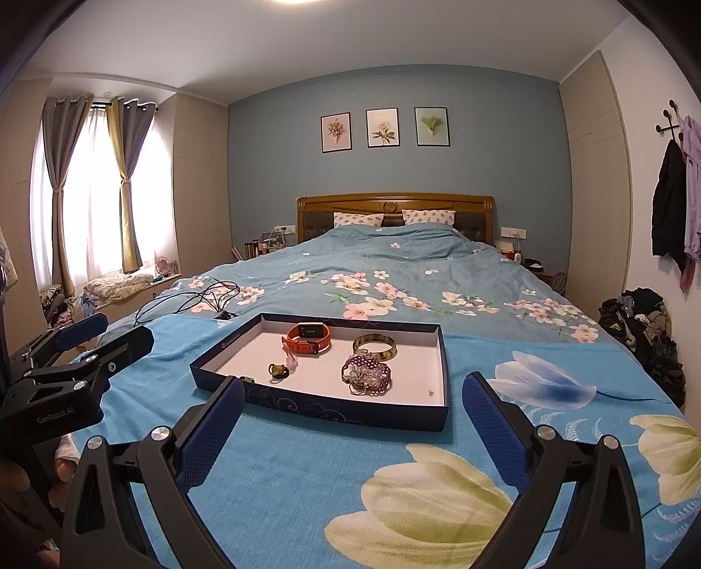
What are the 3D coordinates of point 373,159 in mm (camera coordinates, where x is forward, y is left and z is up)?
(2217, -198, 1319)

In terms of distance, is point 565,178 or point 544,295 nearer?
point 544,295

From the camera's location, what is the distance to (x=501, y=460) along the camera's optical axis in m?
0.068

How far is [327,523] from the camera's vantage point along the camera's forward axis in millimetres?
143

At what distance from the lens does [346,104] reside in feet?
6.828

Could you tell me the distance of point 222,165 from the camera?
2.525 metres

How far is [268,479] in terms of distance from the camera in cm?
17.9

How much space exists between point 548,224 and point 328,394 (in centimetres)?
260.7

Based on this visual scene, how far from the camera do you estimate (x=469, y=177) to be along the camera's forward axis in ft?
6.672

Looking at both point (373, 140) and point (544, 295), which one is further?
point (373, 140)

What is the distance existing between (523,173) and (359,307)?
88.88 inches

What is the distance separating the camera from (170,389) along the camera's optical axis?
0.924 feet

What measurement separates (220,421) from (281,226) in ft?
9.254

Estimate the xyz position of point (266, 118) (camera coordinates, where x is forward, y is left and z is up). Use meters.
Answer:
(2.314, 0.926, 2.003)

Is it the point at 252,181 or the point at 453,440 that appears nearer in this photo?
the point at 453,440

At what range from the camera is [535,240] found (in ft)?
6.650

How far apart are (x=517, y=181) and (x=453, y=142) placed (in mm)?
670

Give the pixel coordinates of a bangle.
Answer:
(374, 345)

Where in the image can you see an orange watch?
(308, 337)
